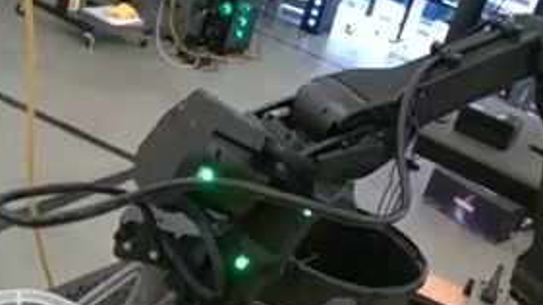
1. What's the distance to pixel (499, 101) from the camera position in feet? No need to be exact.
4 feet, roughly.
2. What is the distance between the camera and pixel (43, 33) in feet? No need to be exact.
About 14 feet from the camera.
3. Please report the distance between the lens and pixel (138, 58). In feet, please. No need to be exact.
Roughly 14 feet from the viewpoint.
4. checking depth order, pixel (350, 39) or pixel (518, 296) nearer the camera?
Pixel (518, 296) is closer.
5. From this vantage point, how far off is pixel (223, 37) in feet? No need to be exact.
Depth: 16 feet.
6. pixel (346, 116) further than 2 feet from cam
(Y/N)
N.
